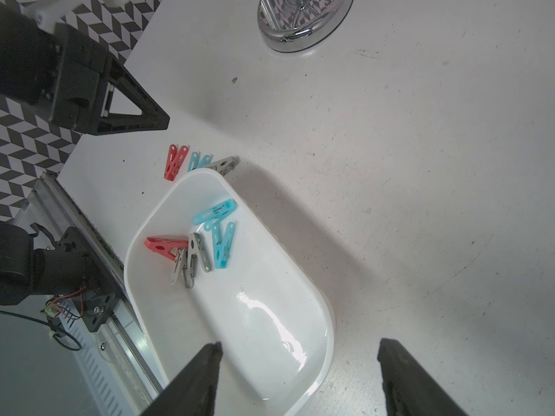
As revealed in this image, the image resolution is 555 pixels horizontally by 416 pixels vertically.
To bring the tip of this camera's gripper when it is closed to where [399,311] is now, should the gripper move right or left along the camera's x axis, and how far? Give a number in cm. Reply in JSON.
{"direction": "right", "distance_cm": 10.8}

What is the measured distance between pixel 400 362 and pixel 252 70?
0.38 meters

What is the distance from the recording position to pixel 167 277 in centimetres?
29.9

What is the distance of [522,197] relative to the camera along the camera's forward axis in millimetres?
205

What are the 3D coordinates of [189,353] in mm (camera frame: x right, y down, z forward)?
(-93, 144, 243)

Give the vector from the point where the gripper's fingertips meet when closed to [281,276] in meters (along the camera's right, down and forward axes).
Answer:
(-0.001, 0.019, 0.167)

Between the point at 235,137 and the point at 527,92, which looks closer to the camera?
the point at 527,92

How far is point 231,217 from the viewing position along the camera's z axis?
1.003ft

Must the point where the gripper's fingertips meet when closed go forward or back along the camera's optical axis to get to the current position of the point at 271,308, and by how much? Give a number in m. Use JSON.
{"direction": "forward", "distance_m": 0.163}

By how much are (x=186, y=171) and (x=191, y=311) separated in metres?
0.18

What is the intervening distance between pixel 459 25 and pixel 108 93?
369 mm

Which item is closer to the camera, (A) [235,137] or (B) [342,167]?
(B) [342,167]

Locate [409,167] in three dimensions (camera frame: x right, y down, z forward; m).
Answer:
(0.138, -0.039, 0.245)

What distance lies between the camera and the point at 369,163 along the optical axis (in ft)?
0.85

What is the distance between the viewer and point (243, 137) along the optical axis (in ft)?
1.08

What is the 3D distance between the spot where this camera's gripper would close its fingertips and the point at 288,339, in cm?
16.7

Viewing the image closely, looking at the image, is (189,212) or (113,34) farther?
(113,34)

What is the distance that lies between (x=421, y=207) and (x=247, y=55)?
32.1cm

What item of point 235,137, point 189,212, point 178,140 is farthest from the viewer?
point 178,140

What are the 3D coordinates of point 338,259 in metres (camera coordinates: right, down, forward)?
(0.064, 0.051, 0.244)

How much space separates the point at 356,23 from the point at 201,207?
1.006 ft

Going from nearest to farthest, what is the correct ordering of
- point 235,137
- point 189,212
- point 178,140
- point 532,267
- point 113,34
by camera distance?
point 532,267, point 189,212, point 235,137, point 178,140, point 113,34

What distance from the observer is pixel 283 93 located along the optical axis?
1.066 ft

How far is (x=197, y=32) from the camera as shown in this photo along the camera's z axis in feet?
1.41

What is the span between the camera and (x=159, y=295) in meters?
0.28

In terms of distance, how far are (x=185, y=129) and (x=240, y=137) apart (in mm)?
108

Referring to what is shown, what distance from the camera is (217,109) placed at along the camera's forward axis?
0.36m
